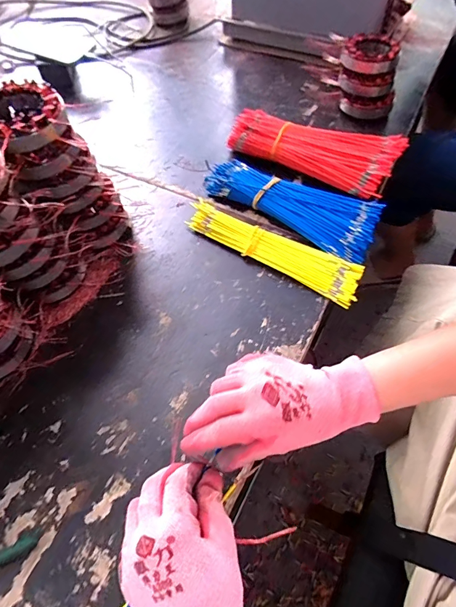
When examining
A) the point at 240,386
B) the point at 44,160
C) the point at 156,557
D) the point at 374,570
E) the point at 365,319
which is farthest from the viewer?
the point at 365,319

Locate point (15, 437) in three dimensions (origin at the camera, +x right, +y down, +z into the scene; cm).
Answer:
(-21.8, 13.7, 39.4)

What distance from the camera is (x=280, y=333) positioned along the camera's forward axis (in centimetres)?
43.8

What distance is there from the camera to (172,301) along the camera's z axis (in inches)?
18.71

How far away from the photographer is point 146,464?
0.370m

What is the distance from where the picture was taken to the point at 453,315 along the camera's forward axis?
0.482m

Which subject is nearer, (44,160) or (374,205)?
(44,160)

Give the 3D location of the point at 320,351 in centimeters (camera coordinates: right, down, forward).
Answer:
(24.8, 12.9, 103.7)

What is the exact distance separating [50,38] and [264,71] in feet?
1.430

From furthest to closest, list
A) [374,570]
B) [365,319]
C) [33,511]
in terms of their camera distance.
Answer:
[365,319], [374,570], [33,511]

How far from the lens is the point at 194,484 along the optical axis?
29.5 centimetres

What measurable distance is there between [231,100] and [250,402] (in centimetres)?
62.1

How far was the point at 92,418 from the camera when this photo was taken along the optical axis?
0.399m

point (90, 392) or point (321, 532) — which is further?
point (321, 532)

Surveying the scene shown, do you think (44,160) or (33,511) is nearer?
(33,511)

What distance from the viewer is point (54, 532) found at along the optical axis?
0.343m

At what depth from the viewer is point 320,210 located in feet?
1.677

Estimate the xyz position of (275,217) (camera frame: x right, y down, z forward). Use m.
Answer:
(0.064, -0.117, 0.522)

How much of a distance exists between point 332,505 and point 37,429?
0.673m

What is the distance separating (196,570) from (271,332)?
24.8 centimetres

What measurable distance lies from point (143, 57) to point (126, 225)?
19.12 inches

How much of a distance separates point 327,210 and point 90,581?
0.474 metres

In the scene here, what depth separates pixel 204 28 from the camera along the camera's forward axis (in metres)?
0.842
